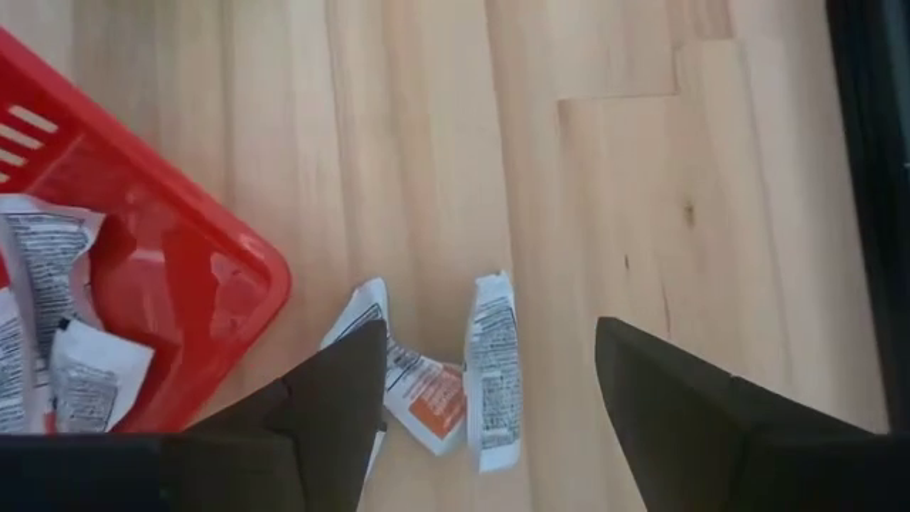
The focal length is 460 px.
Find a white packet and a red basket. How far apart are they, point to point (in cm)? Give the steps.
White packet: at (491, 347), depth ≈ 15.1 cm
Red basket: at (191, 276), depth ≈ 15.0 cm
Offset in the image plane ≈ 10.1 cm
Depth offset = 15.1 - 15.0 = 0.1 cm
Total distance = sqrt(offset in the image plane^2 + depth offset^2) = sqrt(10.1^2 + 0.1^2) = 10.1 cm
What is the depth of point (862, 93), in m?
0.167
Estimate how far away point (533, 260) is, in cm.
16.0
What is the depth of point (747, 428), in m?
0.061
